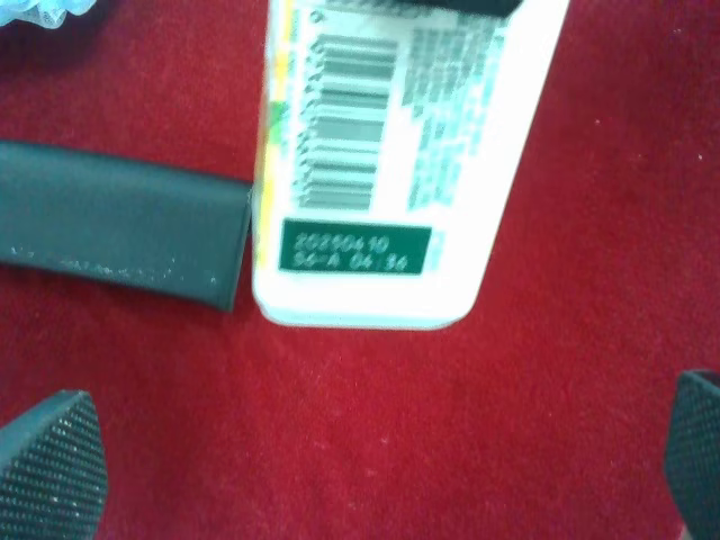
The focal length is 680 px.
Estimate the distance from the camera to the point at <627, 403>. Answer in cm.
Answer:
35 centimetres
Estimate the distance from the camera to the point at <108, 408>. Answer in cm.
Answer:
39 centimetres
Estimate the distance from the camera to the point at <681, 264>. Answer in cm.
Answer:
36 centimetres
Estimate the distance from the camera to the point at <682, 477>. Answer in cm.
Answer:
11 centimetres
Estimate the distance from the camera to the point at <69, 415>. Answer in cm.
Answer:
11 centimetres
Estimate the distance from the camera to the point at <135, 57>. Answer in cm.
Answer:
42 centimetres
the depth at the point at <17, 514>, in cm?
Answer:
10 centimetres
